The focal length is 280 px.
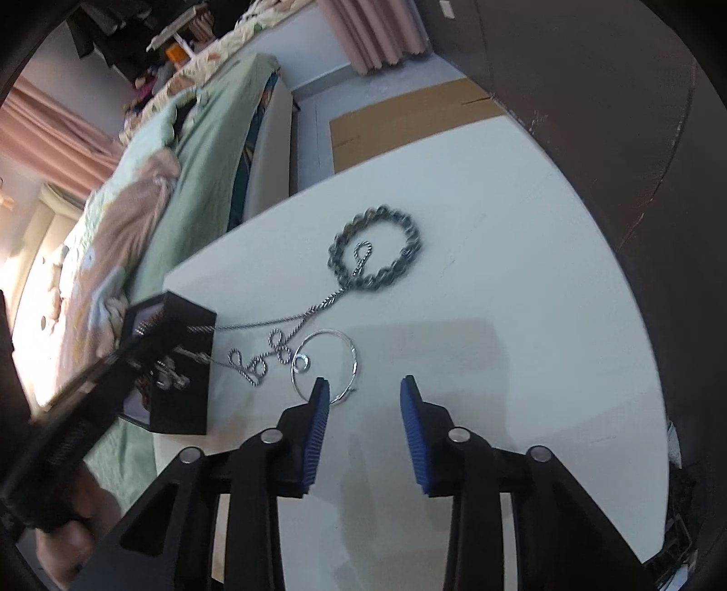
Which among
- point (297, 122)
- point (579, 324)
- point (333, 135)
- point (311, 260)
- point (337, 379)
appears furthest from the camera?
point (297, 122)

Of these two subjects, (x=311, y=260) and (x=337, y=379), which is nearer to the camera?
(x=337, y=379)

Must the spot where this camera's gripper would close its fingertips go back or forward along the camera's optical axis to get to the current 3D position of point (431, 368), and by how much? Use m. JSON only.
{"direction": "forward", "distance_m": 0.025}

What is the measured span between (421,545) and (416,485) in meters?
0.042

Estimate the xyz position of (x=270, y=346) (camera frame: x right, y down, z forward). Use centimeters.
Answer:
(-7.1, 2.6, 20.5)

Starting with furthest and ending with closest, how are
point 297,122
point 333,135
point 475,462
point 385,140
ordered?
point 297,122 → point 333,135 → point 385,140 → point 475,462

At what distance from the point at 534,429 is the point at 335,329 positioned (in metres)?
0.139

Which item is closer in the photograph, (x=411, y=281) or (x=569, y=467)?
(x=569, y=467)

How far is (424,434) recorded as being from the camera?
8.2 cm

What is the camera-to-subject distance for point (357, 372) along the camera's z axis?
0.563 ft

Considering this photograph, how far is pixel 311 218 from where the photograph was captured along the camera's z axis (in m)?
0.230

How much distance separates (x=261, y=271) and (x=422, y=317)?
0.149 meters

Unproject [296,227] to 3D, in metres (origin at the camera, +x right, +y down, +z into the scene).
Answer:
(-0.059, -0.074, 0.235)

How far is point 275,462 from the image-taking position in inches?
2.80

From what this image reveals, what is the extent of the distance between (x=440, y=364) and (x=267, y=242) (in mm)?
186

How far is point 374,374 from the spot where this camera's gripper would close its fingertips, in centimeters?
3.8

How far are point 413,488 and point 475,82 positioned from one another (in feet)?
4.479

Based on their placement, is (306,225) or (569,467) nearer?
(569,467)

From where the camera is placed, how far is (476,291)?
0.514 feet

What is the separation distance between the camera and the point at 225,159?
0.524 metres

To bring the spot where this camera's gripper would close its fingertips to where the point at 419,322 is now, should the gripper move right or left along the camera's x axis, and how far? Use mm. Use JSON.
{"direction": "right", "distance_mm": 33}

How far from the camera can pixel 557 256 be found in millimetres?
140

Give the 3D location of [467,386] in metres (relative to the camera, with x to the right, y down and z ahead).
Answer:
(0.057, 0.041, 0.143)

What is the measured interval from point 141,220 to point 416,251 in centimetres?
55.8

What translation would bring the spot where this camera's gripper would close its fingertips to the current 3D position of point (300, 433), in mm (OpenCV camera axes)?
(-22, 3, -45)

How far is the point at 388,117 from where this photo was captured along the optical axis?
931mm

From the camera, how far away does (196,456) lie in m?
0.065
